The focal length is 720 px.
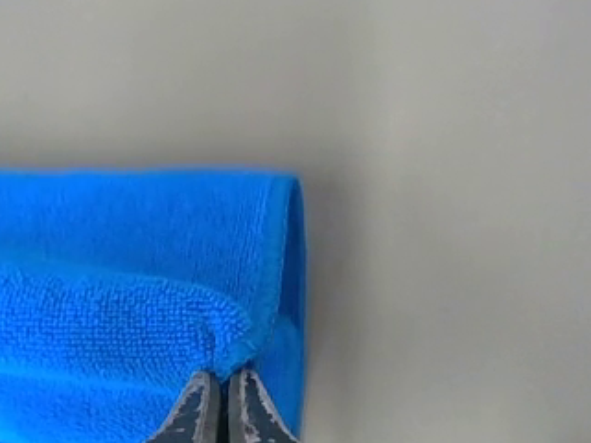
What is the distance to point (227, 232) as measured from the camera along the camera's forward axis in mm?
177

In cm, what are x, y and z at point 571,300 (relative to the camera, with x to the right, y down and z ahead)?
(8.1, 2.4, 21.7)

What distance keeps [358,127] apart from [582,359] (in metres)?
0.098

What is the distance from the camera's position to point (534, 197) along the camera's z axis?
22.4 cm

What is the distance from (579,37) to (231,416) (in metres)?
0.172

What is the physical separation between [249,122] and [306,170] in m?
0.026

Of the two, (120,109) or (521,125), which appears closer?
(521,125)

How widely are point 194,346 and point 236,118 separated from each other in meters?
0.115

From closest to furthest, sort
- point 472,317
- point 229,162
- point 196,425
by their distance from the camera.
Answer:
point 196,425
point 472,317
point 229,162

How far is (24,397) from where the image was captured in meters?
0.162

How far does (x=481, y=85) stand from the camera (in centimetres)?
23.2

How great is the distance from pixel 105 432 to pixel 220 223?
0.188ft

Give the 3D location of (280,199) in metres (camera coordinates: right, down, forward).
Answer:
(-0.004, -0.005, 0.183)

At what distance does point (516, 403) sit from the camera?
0.215 m

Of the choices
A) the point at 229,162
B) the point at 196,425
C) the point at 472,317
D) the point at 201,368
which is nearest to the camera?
the point at 196,425

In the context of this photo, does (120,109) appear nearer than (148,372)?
No

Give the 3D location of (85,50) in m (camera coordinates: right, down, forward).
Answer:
(-0.075, -0.061, 0.258)

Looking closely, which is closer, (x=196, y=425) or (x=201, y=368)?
(x=196, y=425)

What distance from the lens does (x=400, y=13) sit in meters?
0.240

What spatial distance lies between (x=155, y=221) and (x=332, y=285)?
2.78 inches

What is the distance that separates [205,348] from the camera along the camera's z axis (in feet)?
0.475

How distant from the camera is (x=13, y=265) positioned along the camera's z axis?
0.530 ft

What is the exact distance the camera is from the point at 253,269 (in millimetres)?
170
